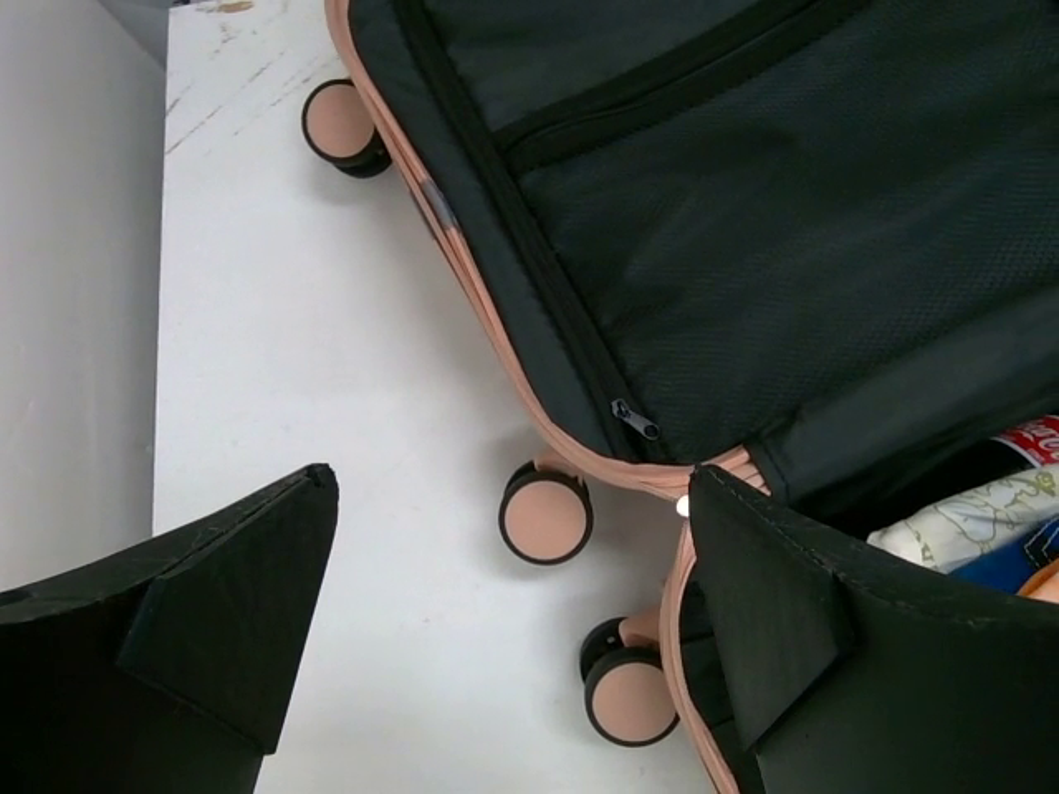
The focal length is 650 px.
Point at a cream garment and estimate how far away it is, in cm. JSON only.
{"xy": [968, 525], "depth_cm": 31.2}
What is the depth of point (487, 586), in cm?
41.4
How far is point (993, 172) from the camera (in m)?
0.330
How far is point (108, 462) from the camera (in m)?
0.494
